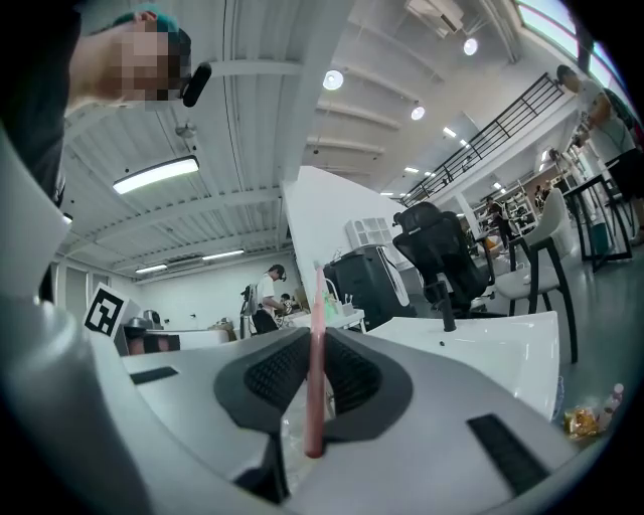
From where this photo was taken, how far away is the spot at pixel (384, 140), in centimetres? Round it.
I'd say 547cm.
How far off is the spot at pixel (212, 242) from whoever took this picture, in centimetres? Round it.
Approximately 360cm.
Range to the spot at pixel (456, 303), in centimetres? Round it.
Around 83cm.
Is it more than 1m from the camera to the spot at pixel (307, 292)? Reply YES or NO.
YES
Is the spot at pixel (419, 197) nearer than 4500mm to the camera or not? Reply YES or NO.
NO
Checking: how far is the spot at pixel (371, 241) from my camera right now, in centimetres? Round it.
Depth: 299cm.
